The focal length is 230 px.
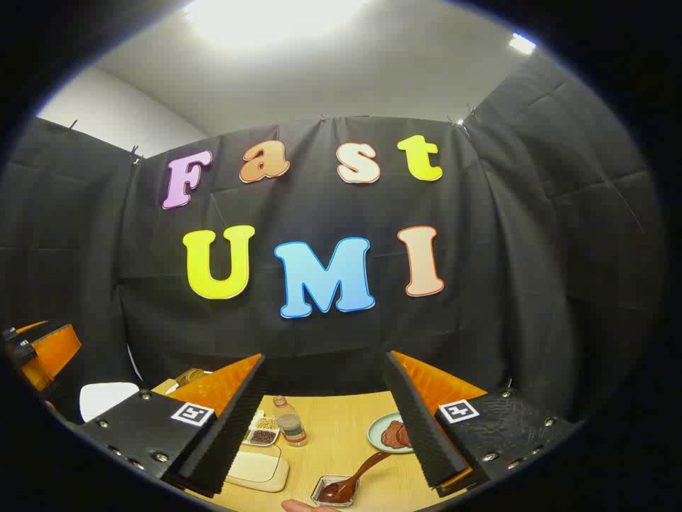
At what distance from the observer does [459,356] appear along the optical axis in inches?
31.99

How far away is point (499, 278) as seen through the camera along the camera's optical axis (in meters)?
0.871

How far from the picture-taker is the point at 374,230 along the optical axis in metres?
0.919

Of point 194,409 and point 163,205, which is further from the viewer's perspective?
point 163,205

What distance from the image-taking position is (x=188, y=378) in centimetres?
48.1

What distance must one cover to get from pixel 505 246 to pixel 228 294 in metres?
1.239

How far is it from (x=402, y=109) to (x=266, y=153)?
2016 millimetres

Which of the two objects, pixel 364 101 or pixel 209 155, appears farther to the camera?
pixel 364 101

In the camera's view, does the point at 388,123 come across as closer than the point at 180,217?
No

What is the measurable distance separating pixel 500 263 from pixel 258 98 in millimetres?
2531

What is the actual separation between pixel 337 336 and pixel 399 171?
86.4cm

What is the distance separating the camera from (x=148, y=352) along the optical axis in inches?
26.62

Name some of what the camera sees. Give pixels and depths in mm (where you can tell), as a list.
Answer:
- capped jar (293, 429): 394 mm
- glossy brown spoon (352, 482)
- round plate (377, 435)

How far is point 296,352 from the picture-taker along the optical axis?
82.5 cm

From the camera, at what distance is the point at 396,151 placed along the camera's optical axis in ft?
3.291

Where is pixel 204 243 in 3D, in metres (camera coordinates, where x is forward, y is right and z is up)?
(0.876, -0.597, 0.065)

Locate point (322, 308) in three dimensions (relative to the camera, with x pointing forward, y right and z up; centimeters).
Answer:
(85.6, -7.0, -23.0)

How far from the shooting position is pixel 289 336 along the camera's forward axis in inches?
32.93
